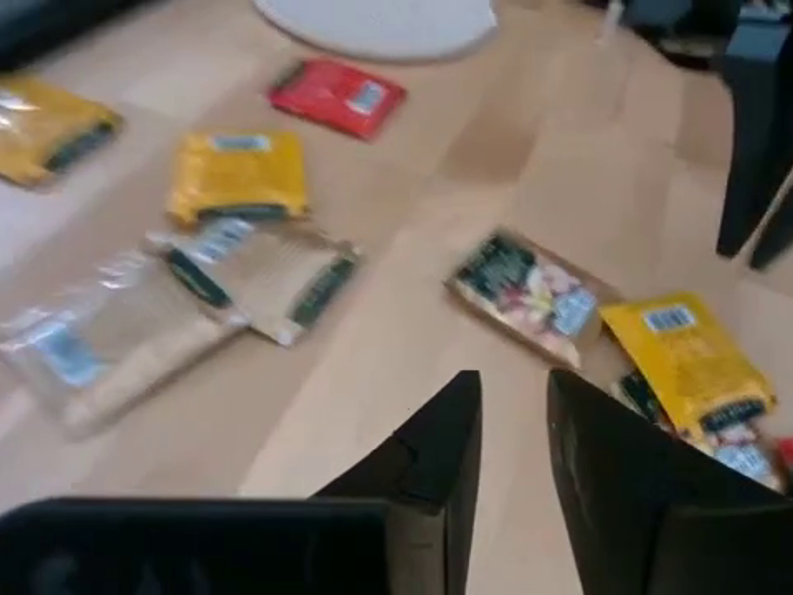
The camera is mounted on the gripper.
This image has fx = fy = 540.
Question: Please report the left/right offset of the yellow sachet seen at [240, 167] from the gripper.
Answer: 132 mm left

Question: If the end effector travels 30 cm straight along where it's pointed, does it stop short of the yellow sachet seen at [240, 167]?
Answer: Nope

